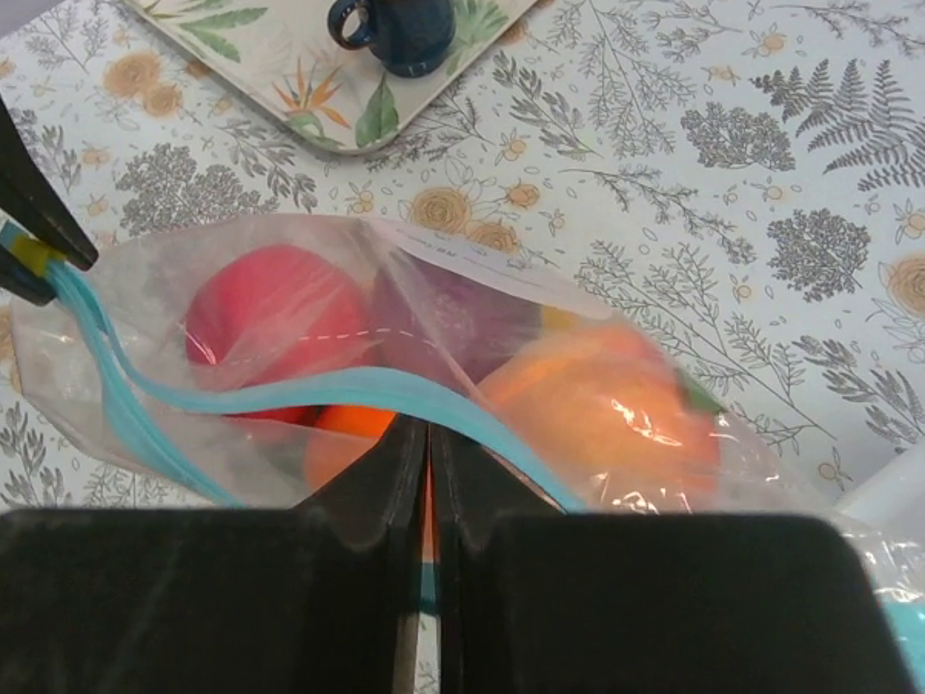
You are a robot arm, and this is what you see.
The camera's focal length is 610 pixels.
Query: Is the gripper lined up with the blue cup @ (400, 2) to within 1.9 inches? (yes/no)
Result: yes
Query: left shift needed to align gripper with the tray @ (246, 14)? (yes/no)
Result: yes
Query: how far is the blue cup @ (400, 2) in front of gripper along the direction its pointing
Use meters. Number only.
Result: 0.301
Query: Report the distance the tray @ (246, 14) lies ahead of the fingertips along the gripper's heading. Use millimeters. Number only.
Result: 411
